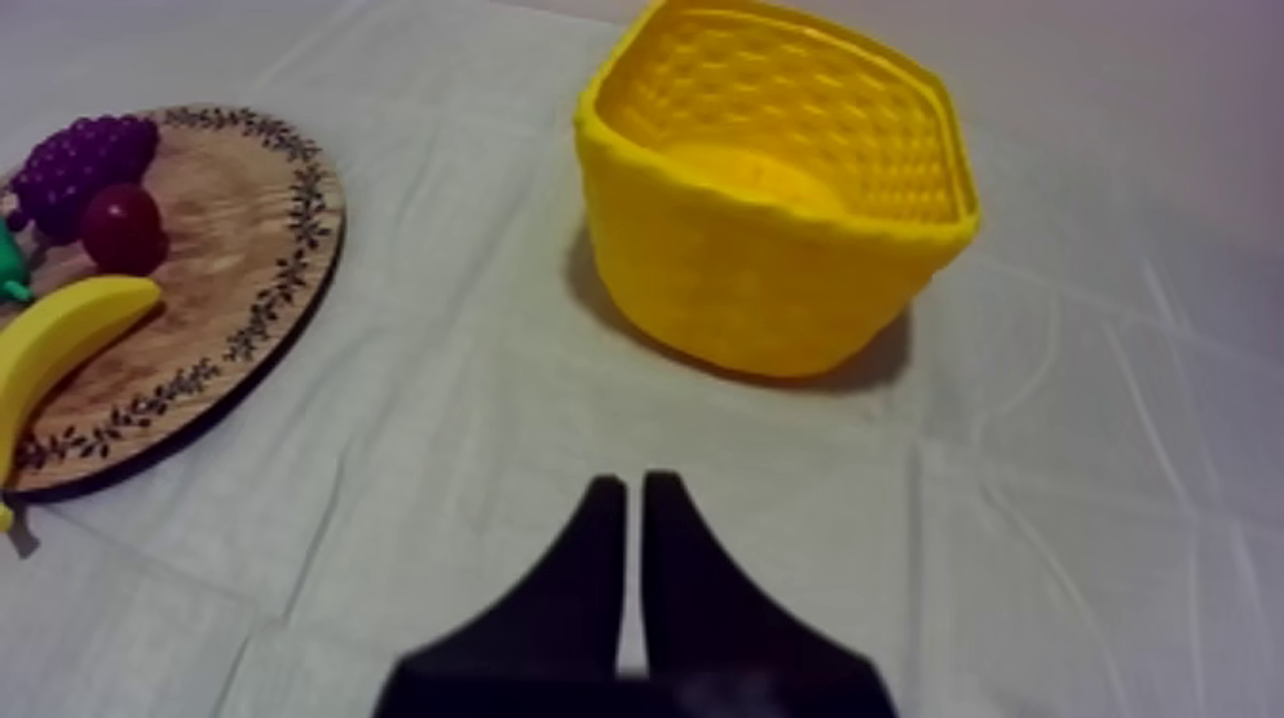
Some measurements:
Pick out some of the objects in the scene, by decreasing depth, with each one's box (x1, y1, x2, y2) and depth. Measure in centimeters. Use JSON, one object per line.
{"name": "yellow basket", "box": [575, 0, 980, 376], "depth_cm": 45.3}
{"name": "round wooden board", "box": [4, 105, 344, 498], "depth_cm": 36.2}
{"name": "purple grape bunch", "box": [8, 115, 159, 243], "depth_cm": 30.8}
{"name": "red round fruit", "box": [78, 183, 168, 277], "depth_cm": 30.1}
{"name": "yellow banana", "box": [0, 275, 160, 481], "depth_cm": 26.5}

